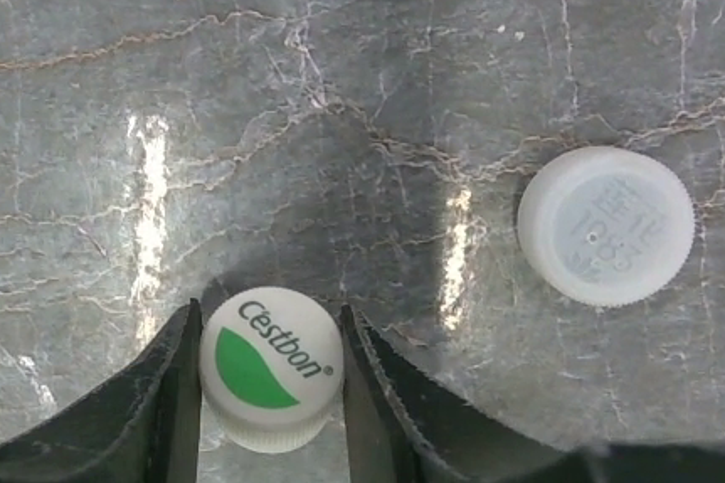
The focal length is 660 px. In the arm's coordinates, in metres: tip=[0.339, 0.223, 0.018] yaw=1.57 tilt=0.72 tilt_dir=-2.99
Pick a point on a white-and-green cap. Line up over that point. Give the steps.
White-and-green cap: at (271, 364)
Where the gripper would land: (275, 323)
Offset right in the picture ≈ 0.001 m
Offset up in the picture ≈ -0.003 m
Picture right, in the arm's axes = (cos(yaw), sin(yaw)) = (cos(1.57), sin(1.57)) = (0.001, 1.000)
Picture up, in the arm's axes = (-sin(yaw), cos(yaw)) = (-1.000, 0.001)
Move = offset right × picture right + offset up × picture up = 0.001 × (0.001, 1.000) + (-0.003) × (-1.000, 0.001) = (0.003, 0.001) m
Goal = tip + move = (0.339, 0.223) + (0.003, 0.001) = (0.342, 0.224) m
Length of the move = √(0.003² + 0.001²) = 0.003 m
Lined up before moving (within 0.02 m)? 0.003 < 0.02, so yes
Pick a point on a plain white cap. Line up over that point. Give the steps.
Plain white cap: at (604, 226)
Where the gripper would land: (275, 323)
Offset right in the picture ≈ 0.067 m
Offset up in the picture ≈ 0.024 m
Picture right, in the arm's axes = (cos(yaw), sin(yaw)) = (cos(1.57), sin(1.57)) = (0.001, 1.000)
Picture up, in the arm's axes = (-sin(yaw), cos(yaw)) = (-1.000, 0.001)
Move = offset right × picture right + offset up × picture up = 0.067 × (0.001, 1.000) + 0.024 × (-1.000, 0.001) = (-0.024, 0.067) m
Goal = tip + move = (0.339, 0.223) + (-0.024, 0.067) = (0.315, 0.290) m
Length of the move = √((-0.024)² + 0.067²) = 0.071 m
Lined up before moving (within 0.02 m)? 0.071 ≥ 0.02, so no
